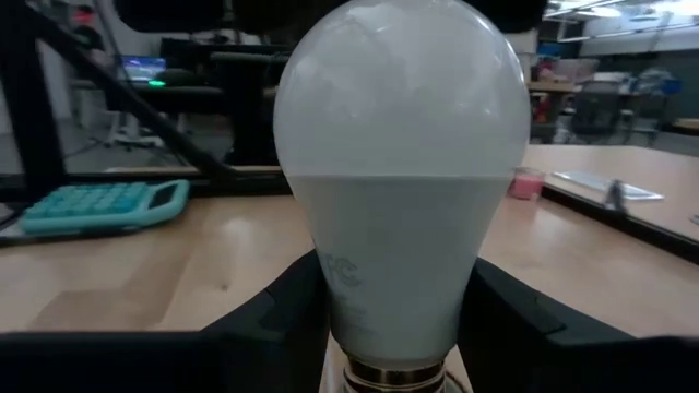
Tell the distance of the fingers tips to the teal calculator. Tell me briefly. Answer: 40.1 cm from the fingertips.
